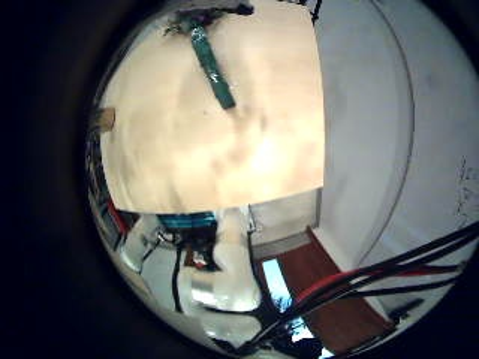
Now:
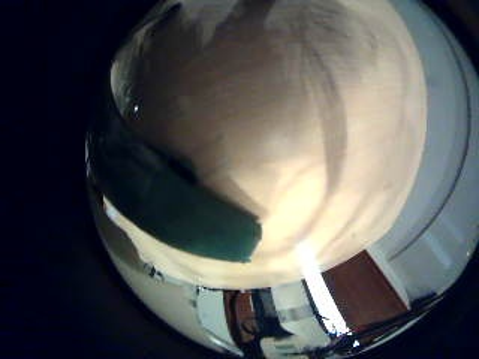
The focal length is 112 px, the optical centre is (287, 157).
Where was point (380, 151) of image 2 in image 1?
[275, 98]
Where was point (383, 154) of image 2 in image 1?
[277, 99]
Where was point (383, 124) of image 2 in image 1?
[275, 90]
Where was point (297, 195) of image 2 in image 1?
[247, 100]
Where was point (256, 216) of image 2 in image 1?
[236, 102]
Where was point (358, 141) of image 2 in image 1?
[264, 92]
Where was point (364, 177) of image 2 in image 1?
[268, 104]
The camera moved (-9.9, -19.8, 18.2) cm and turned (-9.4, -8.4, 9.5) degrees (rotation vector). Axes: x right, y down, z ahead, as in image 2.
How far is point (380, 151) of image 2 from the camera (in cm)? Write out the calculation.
Match in image 1: (275, 98)
Lens distortion: too large to triangulate
Depth ≈ 7.5 cm
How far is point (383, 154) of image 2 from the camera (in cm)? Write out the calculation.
Match in image 1: (277, 99)
Lens distortion: too large to triangulate
Depth ≈ 7.7 cm
